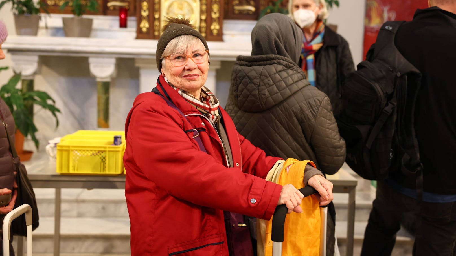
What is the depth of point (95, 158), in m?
2.596
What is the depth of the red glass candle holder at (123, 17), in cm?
472.3
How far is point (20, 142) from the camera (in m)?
4.281
